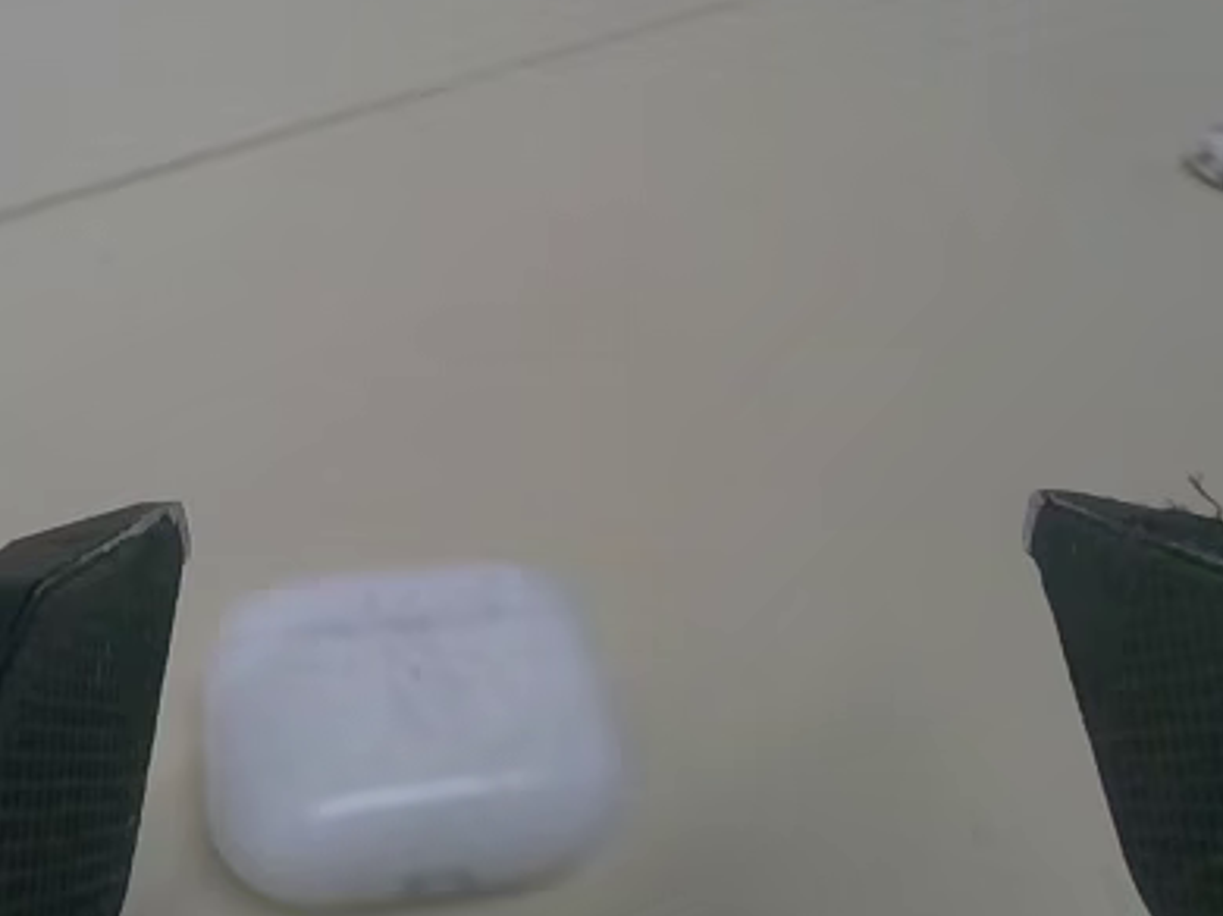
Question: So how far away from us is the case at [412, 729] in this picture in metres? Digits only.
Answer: 0.160

